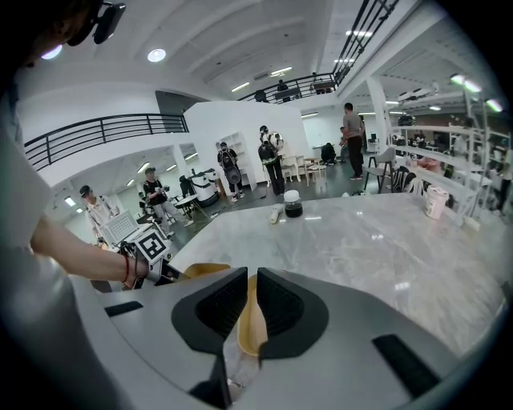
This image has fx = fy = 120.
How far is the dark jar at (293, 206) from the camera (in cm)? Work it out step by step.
Actual span ≈ 11.8 cm
Edge pixels: (293, 190), (293, 217)
Apparent span = 217 - 190 = 27 px
Distance from the camera = focal length · actual span / apparent span = 120 · 11.8 / 27 = 52.4 cm
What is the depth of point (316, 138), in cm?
416.1
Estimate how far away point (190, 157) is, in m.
4.179
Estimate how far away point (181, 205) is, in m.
2.764
